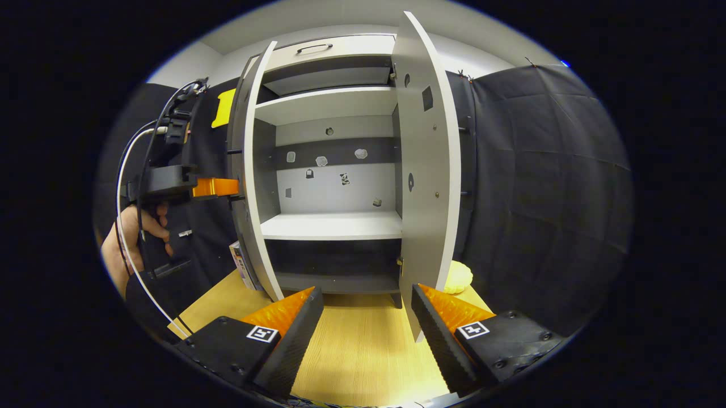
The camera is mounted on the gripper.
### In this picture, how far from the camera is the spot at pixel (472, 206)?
0.991 m

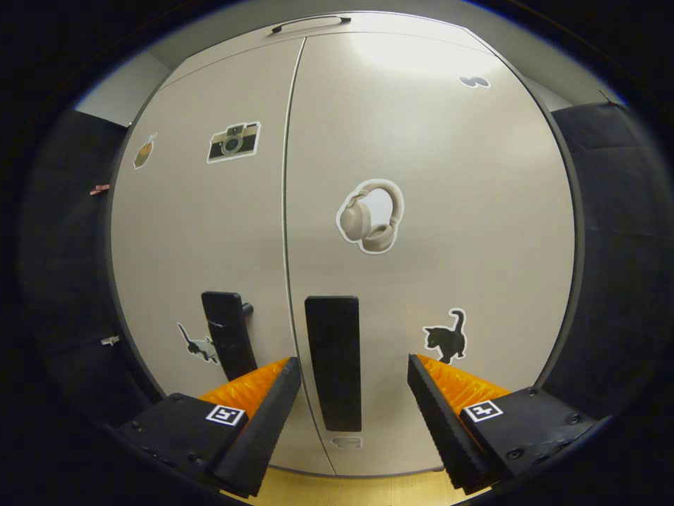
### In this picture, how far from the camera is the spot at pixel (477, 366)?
0.148 m

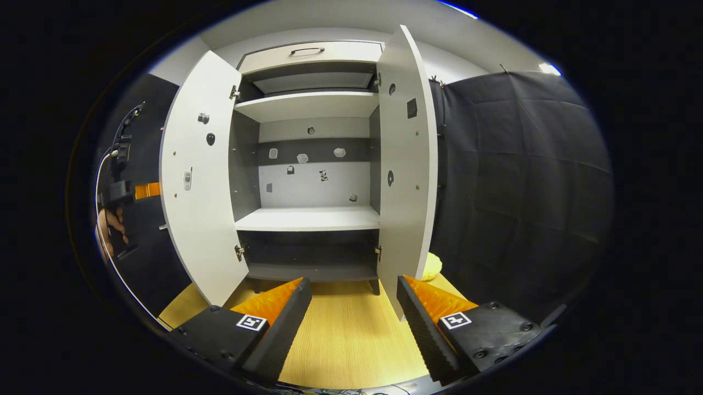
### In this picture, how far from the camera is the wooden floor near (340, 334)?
0.361 m

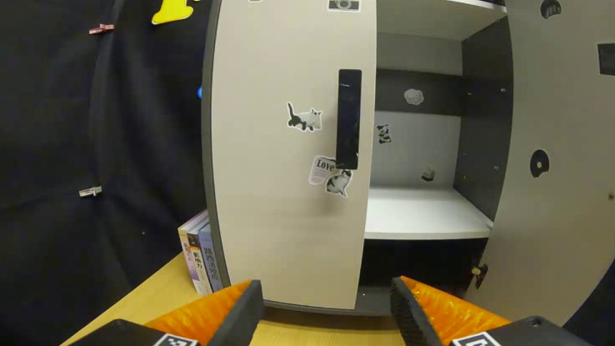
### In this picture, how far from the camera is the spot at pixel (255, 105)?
0.377 m

